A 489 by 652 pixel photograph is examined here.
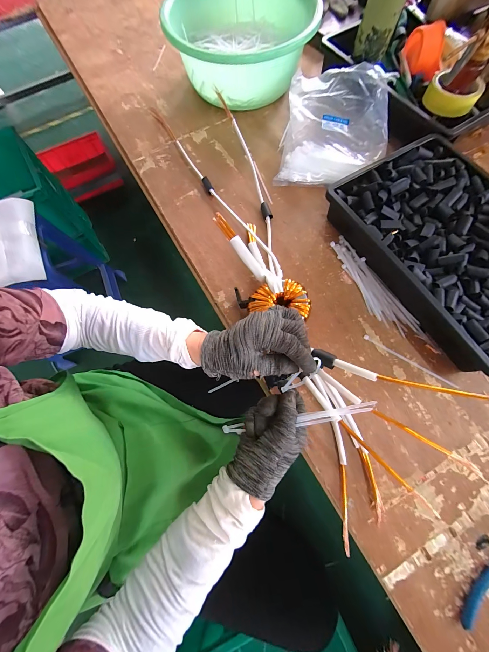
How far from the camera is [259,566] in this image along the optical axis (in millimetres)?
509

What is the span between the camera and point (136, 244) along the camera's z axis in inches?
53.46

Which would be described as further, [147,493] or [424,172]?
[424,172]

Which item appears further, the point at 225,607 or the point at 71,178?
the point at 71,178

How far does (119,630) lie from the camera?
0.820 feet

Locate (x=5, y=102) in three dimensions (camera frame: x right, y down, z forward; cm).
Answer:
(-155.9, -145.9, 160.5)

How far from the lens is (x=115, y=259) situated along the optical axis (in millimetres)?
1354

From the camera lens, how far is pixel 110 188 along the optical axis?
1375mm

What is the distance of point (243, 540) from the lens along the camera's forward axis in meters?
0.271

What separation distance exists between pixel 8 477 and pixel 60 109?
2309 millimetres

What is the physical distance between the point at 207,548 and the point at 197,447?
0.184m

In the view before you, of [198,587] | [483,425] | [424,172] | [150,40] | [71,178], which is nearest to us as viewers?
[198,587]

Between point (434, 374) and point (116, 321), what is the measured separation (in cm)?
46.3

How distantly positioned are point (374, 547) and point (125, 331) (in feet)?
1.364

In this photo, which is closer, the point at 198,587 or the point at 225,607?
the point at 198,587

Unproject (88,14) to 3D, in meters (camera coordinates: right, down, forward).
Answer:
(-0.430, -0.860, 0.678)

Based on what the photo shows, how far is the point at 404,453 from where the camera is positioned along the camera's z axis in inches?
13.26

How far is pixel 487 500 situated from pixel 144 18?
1.249m

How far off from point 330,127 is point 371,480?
61.5 cm

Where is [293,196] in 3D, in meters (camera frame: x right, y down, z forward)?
(0.097, -0.256, 0.486)

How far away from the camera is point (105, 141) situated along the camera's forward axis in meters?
1.403

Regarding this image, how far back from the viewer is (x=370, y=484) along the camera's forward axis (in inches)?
12.79

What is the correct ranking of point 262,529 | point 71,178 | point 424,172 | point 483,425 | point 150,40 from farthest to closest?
1. point 71,178
2. point 150,40
3. point 262,529
4. point 424,172
5. point 483,425
